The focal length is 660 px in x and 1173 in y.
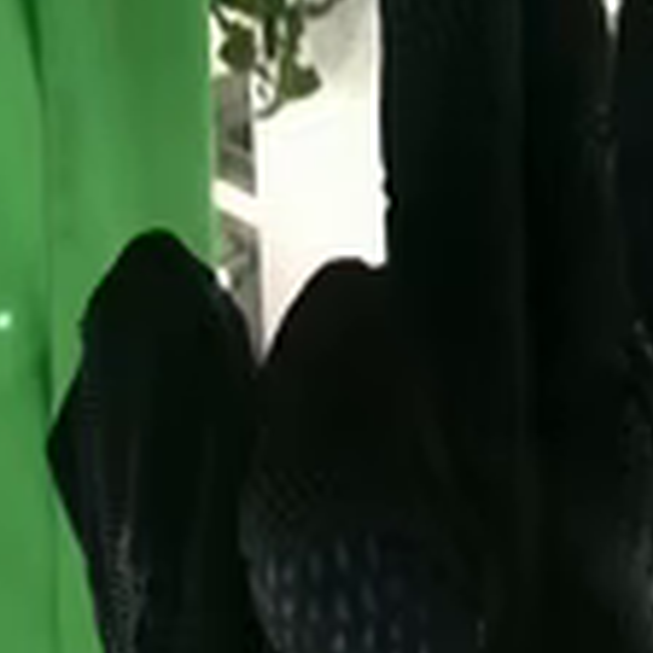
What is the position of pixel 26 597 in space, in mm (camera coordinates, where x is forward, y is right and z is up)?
(1352, -585, -300)

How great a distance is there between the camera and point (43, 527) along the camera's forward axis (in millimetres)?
1351

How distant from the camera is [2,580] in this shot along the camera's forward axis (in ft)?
4.312

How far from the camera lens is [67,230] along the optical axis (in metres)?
1.266

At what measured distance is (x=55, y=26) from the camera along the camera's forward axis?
117.7 centimetres

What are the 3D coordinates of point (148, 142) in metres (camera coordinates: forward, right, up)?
(1.331, -0.344, 0.203)

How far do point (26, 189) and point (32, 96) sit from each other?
93mm

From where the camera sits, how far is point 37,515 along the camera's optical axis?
1.337 m

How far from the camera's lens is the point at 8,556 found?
1.311 meters

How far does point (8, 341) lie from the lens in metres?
1.239

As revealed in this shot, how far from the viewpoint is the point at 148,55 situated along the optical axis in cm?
129.4

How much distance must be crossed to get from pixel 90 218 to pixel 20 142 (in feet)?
0.486

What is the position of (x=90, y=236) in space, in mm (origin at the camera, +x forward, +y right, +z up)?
(1297, -443, 96)

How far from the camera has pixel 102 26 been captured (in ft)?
4.033
